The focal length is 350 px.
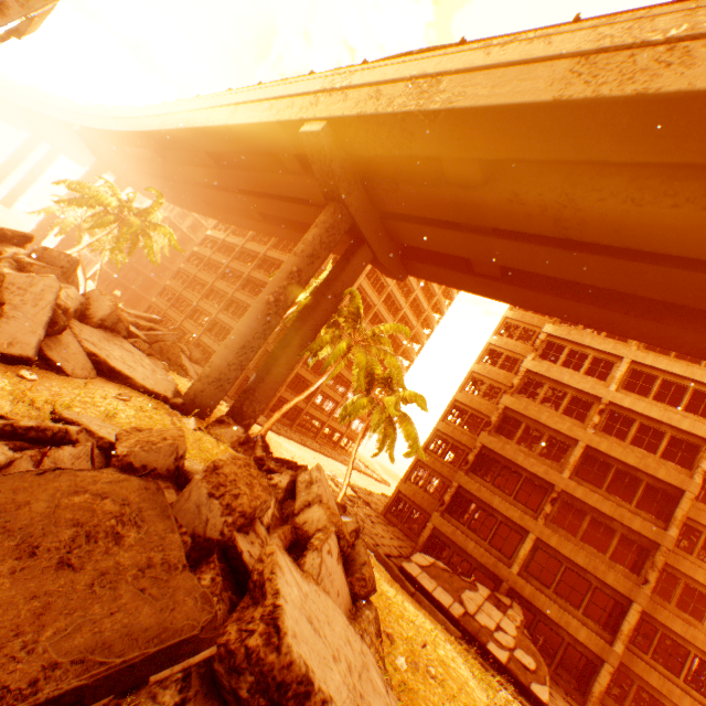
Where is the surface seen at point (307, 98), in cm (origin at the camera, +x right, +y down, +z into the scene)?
(-231, -1282, 1780)

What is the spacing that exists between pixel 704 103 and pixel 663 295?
7.52 meters

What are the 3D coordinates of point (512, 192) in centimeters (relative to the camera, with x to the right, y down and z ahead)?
(628, -633, 1391)

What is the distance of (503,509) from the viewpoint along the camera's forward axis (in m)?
20.9

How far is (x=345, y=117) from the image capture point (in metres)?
15.6

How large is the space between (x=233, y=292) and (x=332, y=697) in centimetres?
3993

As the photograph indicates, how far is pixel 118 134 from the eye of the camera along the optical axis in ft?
122

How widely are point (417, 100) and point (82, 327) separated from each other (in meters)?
16.1

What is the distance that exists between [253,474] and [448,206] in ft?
49.0

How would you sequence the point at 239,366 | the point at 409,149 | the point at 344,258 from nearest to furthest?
the point at 409,149
the point at 239,366
the point at 344,258

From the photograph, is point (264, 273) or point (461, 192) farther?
point (264, 273)

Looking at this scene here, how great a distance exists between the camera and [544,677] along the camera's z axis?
14.8m

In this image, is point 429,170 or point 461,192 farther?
point 429,170

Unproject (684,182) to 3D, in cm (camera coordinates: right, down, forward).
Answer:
(1017, -523, 1083)

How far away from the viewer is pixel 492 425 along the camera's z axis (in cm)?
2336

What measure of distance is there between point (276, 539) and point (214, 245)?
5176 centimetres

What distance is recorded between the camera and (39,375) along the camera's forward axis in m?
10.8

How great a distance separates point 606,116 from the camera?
9695 millimetres

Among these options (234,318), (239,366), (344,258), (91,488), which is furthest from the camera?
(234,318)

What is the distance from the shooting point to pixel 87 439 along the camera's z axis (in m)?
7.57

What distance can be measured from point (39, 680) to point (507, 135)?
599 inches

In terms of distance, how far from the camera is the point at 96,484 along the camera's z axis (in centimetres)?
398

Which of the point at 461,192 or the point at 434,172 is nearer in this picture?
the point at 461,192
